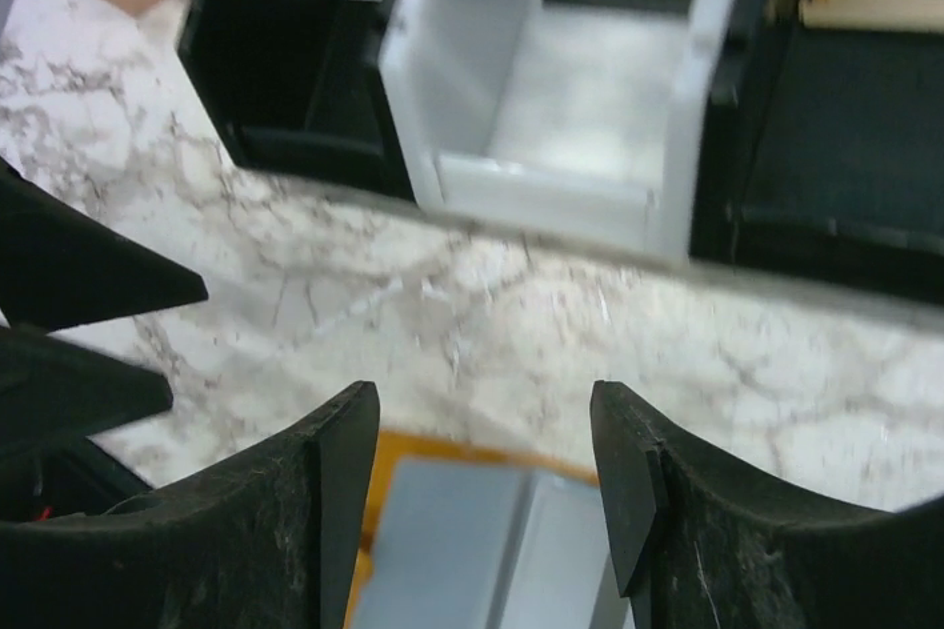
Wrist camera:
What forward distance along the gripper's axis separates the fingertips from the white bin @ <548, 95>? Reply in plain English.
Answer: In the gripper's forward direction, the gap from the tips to the white bin @ <548, 95> measures 17.8 centimeters.
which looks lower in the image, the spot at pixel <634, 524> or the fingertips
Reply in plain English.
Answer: In the image, the spot at pixel <634, 524> appears lower than the fingertips.
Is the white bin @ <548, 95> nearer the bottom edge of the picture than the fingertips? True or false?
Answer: False.
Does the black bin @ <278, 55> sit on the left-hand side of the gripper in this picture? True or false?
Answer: true
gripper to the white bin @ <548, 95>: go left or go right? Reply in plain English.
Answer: The lateral correction needed for the white bin @ <548, 95> is to the right.
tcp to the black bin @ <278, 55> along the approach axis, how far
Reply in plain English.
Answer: Ignoring sideways offset, the black bin @ <278, 55> is ahead of the fingertips along the gripper's pointing direction by 21.6 centimeters.
